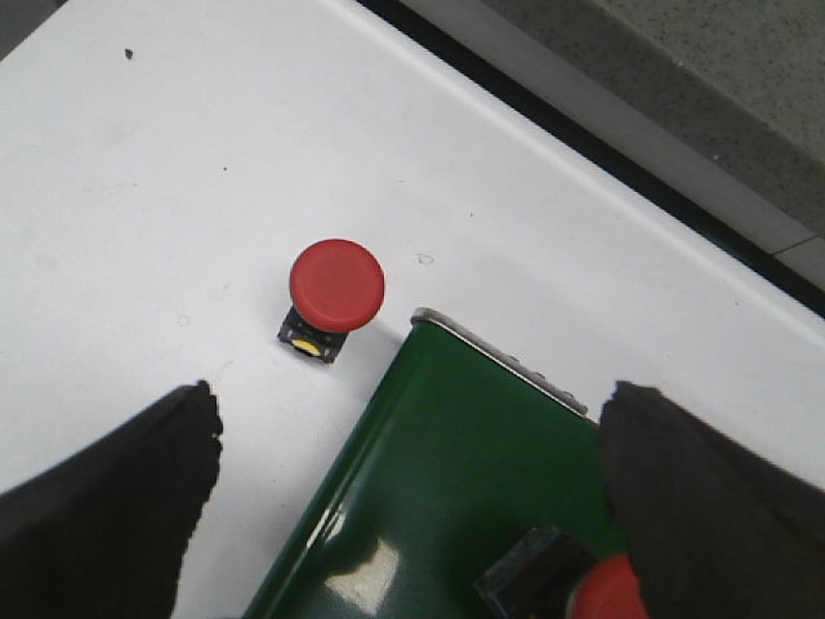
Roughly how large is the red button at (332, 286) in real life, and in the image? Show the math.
Actual size: about 3.6 cm
Endpoints: (290, 286), (383, 286)
Size in the image = 383 - 290 = 93 px
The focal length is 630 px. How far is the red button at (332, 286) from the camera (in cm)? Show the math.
Distance from the camera = focal length * actual size / size in the image = 630 * 3.6 / 93 = 24.4 cm
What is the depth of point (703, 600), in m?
0.081
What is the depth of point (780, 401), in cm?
37.1
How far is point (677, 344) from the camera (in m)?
0.365
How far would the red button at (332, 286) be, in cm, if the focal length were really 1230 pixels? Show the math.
Distance from the camera = focal length * actual size / size in the image = 1230 * 3.6 / 93 = 47.6 cm
